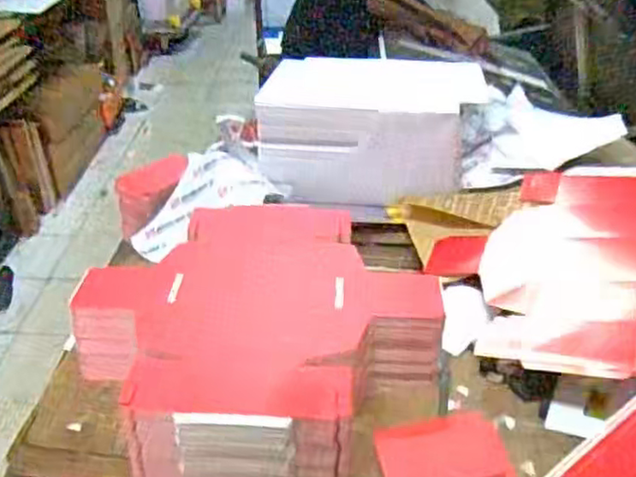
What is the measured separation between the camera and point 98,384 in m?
0.88

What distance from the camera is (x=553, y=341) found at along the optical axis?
0.94 metres

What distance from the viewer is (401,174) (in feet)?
3.98

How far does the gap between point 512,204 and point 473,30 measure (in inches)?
41.95

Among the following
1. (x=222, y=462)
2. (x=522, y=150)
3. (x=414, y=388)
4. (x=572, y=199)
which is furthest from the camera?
(x=522, y=150)

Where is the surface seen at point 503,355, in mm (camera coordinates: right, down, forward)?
(258, 163, 945)

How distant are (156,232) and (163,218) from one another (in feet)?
0.09

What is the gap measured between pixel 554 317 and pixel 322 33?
1.38m

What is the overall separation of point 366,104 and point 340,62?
22.6 cm

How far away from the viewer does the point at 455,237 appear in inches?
45.22

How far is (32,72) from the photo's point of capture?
8.134ft

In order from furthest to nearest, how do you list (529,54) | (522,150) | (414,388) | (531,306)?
(529,54), (522,150), (531,306), (414,388)

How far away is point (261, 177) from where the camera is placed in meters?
1.25

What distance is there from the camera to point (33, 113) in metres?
2.62

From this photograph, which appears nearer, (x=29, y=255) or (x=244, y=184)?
(x=244, y=184)

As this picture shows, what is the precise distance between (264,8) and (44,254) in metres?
1.37

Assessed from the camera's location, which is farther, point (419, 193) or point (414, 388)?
point (419, 193)

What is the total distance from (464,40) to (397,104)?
951 millimetres

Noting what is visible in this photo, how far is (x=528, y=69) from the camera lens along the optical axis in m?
2.15

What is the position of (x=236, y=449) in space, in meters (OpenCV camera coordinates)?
(-0.091, 0.232, 0.740)

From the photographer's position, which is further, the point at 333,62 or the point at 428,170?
the point at 333,62

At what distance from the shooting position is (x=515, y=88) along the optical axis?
4.465 ft

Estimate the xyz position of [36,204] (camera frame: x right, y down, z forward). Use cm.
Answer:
(-114.2, -14.0, 264.4)
